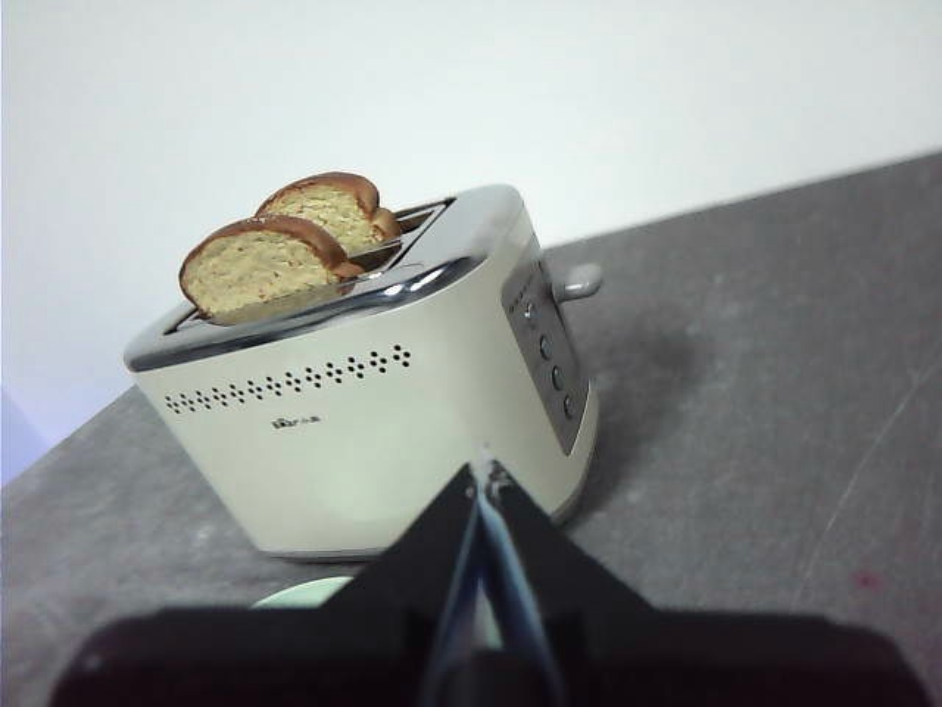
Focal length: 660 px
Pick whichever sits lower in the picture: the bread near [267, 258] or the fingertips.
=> the fingertips
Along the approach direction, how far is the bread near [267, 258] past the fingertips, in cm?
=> 23.1
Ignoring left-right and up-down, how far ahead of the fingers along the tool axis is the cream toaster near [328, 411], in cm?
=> 20.3
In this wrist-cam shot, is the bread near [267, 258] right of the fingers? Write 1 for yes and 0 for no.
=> 0
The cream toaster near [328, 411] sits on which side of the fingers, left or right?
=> left
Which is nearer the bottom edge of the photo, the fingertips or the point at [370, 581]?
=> the point at [370, 581]
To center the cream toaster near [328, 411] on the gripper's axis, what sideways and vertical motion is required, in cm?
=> 8.1 to the left, then 8.5 down
